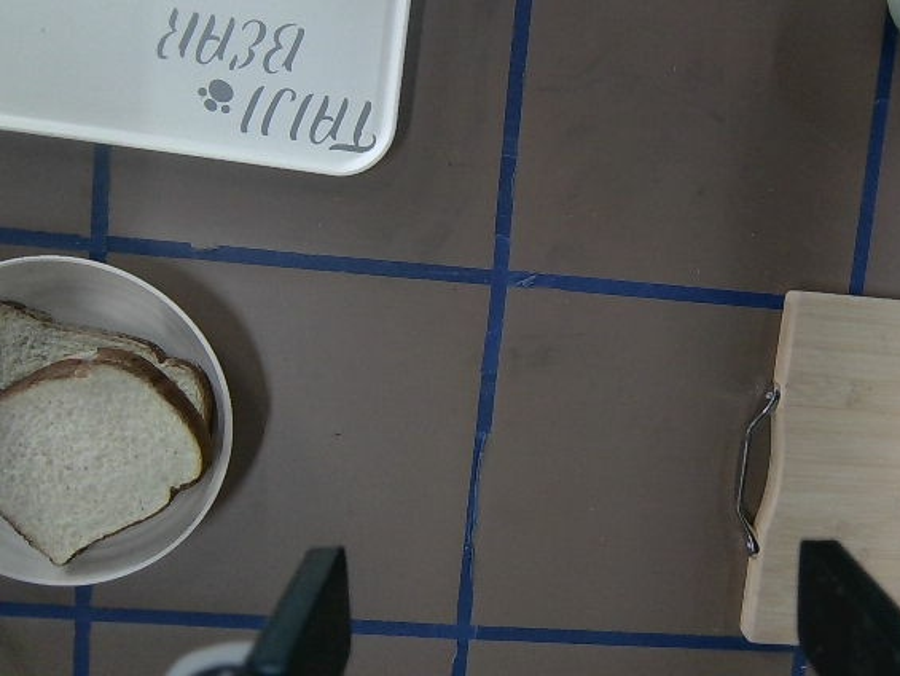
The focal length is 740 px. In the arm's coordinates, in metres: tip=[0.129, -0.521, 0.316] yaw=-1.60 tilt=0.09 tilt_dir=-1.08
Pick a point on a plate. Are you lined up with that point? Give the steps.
Plate: at (83, 292)
Going straight down, the gripper lands at: (496, 360)
Offset right in the image ≈ -0.251 m
Offset up in the image ≈ 0.049 m
Image right, in the arm's axes = (cos(yaw), sin(yaw)) = (cos(-1.60), sin(-1.60)) = (-0.029, -1.000)
Image up, in the arm's axes = (-sin(yaw), cos(yaw)) = (1.000, -0.029)
Move = offset right × image right + offset up × image up = -0.251 × (-0.029, -1.000) + 0.049 × (1.000, -0.029) = (0.056, 0.250) m
Target = tip + move = (0.129, -0.521) + (0.056, 0.250) = (0.185, -0.271) m
Distance to move = √(0.056² + 0.250²) = 0.256 m
Lined up (within 0.02 m)? 0.256 ≥ 0.02, so no
